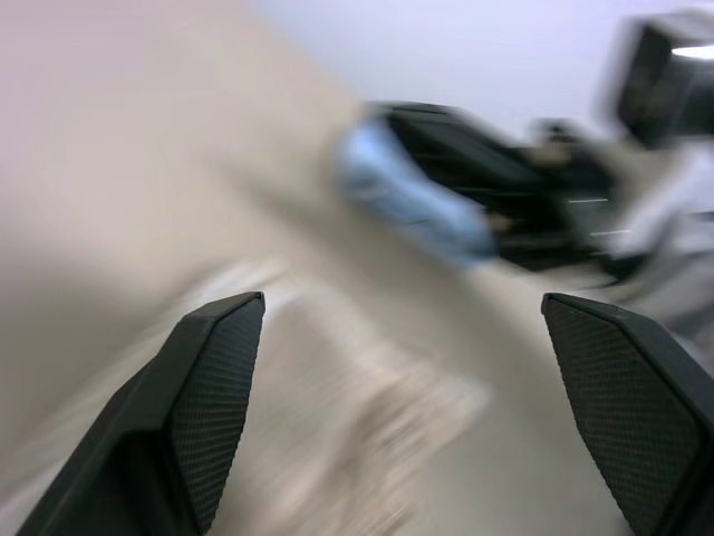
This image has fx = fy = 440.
Which is the more faraway one, the surface at (494,176) or the surface at (675,503)? surface at (494,176)
Which is the more faraway one, the surface at (169,373) or the surface at (676,93)? surface at (676,93)
Which is the more faraway one, the surface at (673,246) or the surface at (677,414)? surface at (673,246)
How far from the camera would you say the surface at (503,176) is? Measure in cm. Leave out the unit. 17.9
